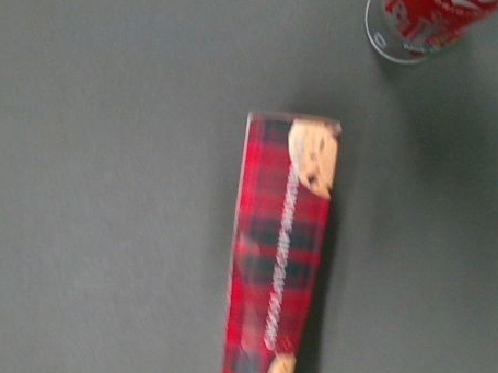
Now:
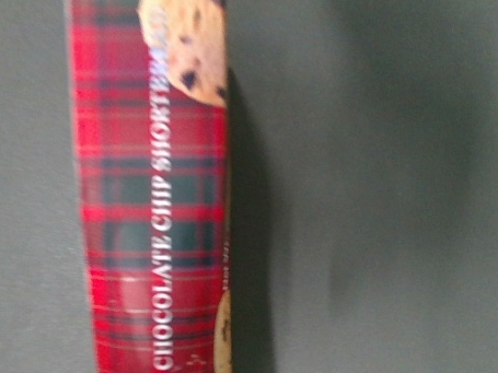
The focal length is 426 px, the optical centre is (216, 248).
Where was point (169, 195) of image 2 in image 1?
[288, 245]
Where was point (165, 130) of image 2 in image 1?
[292, 208]
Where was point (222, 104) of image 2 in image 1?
[328, 197]
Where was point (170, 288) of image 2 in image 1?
[281, 301]
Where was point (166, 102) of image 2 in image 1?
[296, 192]
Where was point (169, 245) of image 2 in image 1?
[284, 275]
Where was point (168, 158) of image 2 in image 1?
[291, 224]
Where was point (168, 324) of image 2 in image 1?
[277, 322]
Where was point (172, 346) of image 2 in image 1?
[277, 334]
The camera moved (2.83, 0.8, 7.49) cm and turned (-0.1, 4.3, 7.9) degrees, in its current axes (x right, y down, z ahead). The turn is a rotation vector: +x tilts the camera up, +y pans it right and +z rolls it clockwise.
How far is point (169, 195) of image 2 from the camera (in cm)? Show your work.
In image 1: (288, 245)
Lens distortion: small
Without the rotation = (288, 245) rotated by (0.1, -4.3, -7.9) degrees = (254, 237)
Shift in x = 254 - 169 = 85 px
Pixels from centre = 254 - 216 = 38 px
Depth = (focal length * move right - pixels from centre * move ahead) / shift = (426 * 2.83 - 38 * 7.49) / 85 = (1205.58 - 284.62) / 85 = 920.96 / 85 = 10.8 cm
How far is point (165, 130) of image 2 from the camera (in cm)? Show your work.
In image 1: (292, 208)
Lens distortion: small
Without the rotation = (292, 208) rotated by (0.1, -4.3, -7.9) degrees = (253, 200)
Shift in x = 253 - 165 = 88 px
Pixels from centre = 253 - 216 = 37 px
Depth = (focal length * move right - pixels from centre * move ahead) / shift = (426 * 2.83 - 37 * 7.49) / 88 = (1205.58 - 277.13) / 88 = 928.45 / 88 = 10.6 cm
